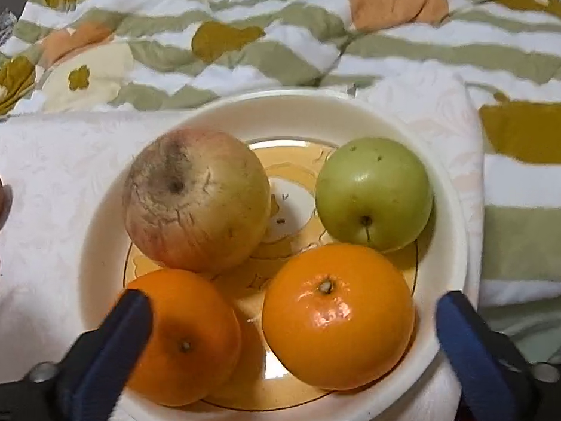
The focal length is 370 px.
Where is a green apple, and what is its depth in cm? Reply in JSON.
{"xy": [374, 192], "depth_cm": 14.9}
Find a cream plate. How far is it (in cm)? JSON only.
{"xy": [265, 414], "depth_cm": 13.8}
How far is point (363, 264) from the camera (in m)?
0.13
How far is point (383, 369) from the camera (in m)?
0.12
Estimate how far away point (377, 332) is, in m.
0.12
